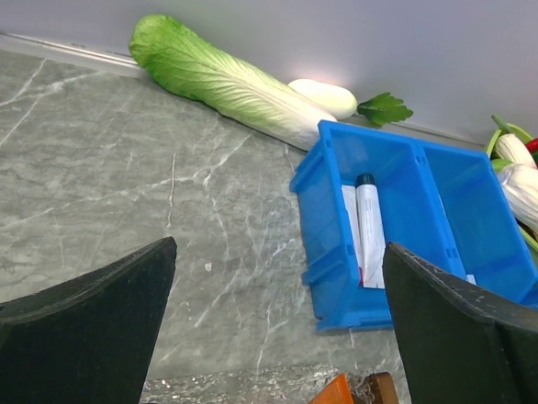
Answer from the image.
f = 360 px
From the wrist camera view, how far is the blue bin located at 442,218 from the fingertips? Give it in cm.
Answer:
36.0 centimetres
